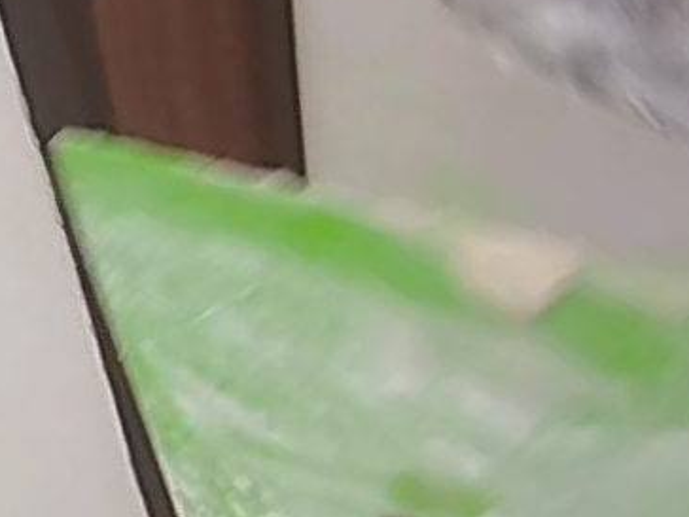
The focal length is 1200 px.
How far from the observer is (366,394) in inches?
9.48

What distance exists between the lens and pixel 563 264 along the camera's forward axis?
0.669 feet

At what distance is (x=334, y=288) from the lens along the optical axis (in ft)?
0.753

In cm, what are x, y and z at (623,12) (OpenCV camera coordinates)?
(5.6, -4.9, 23.8)

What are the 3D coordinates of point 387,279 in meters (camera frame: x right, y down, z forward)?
(0.008, 0.004, 0.220)

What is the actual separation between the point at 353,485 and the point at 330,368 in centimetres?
3.2

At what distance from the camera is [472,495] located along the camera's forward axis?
9.54 inches

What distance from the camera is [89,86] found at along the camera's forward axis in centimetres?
43.7

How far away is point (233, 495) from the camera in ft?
0.905

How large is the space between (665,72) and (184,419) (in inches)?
5.01

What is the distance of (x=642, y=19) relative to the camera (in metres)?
0.238

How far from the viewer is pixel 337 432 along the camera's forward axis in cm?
25.1

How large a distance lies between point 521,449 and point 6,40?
0.260 metres

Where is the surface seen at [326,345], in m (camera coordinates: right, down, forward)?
(-0.003, 0.017, 0.238)

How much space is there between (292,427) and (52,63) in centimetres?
21.7

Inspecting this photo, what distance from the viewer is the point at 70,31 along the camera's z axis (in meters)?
0.422

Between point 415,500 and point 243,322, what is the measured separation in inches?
2.05
